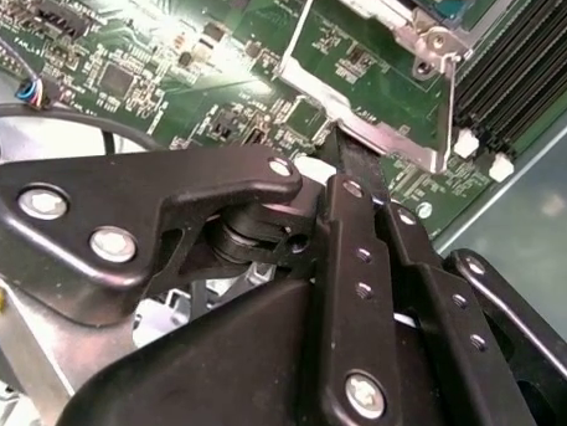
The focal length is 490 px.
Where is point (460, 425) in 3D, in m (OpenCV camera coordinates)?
(0.026, 0.031, 0.072)

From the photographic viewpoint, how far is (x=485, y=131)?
198mm

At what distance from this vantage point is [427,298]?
0.095m

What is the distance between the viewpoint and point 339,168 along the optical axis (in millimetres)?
142

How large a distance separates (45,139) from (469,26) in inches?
7.56

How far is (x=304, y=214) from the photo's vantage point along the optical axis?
4.59 inches

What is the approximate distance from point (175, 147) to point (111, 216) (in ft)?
0.478

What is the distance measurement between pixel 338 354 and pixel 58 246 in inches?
1.56

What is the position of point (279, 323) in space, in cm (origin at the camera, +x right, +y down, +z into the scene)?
(0.0, 1.7, 7.8)

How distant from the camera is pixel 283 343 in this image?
74 mm

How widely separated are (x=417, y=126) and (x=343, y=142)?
0.068 meters

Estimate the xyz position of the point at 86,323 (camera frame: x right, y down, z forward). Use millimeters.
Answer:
(-28, 16, 71)

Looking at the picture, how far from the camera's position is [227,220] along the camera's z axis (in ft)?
0.362

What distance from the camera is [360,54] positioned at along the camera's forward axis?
191 mm

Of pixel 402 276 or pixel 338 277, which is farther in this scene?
pixel 402 276

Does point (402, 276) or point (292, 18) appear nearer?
point (402, 276)

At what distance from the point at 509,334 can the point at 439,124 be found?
11.7cm

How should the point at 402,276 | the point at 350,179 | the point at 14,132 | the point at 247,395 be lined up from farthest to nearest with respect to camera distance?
the point at 14,132 → the point at 350,179 → the point at 402,276 → the point at 247,395

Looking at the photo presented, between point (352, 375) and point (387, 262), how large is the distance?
1.40 inches

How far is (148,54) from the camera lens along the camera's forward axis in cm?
19.4

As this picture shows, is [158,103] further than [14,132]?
No

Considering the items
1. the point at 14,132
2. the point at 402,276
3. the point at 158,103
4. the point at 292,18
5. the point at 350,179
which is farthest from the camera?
the point at 14,132

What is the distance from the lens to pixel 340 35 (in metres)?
0.188
